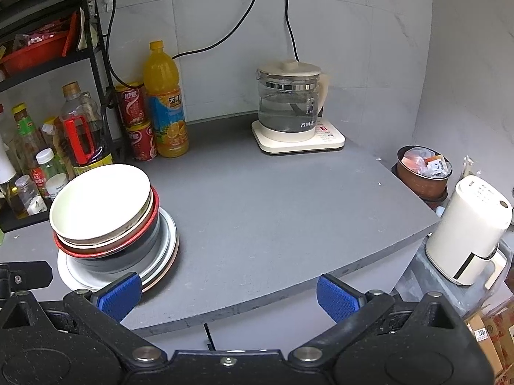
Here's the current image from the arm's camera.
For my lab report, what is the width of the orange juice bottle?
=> Around 7.3 centimeters, I'd say.
